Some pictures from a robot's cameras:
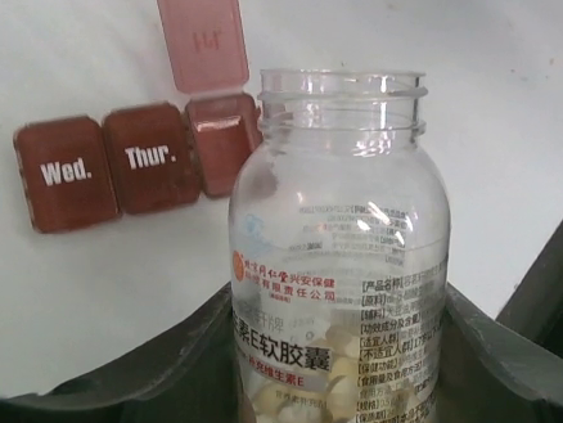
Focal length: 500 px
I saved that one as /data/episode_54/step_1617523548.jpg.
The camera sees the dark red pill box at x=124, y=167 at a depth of 17.9 centimeters.
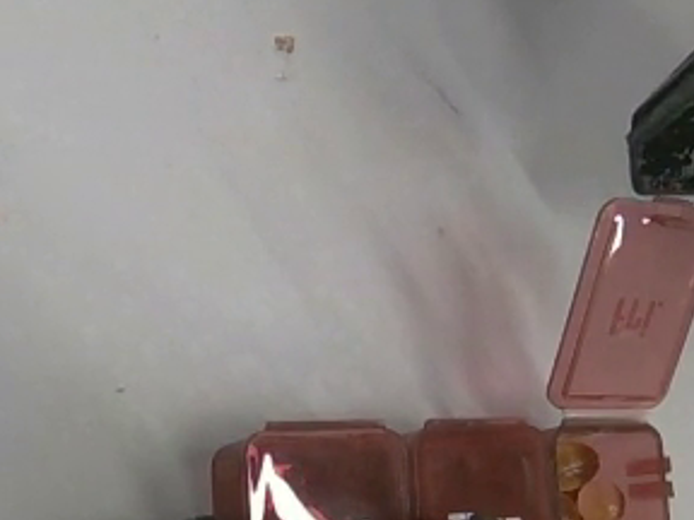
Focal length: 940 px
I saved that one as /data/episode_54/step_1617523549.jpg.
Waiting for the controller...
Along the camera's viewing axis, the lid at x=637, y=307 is 16.4 centimeters out.
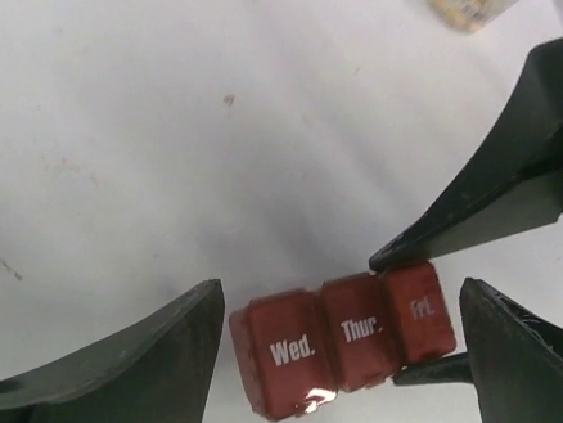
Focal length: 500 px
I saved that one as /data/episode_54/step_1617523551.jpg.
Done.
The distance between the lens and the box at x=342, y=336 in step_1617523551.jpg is 18.3 centimeters.
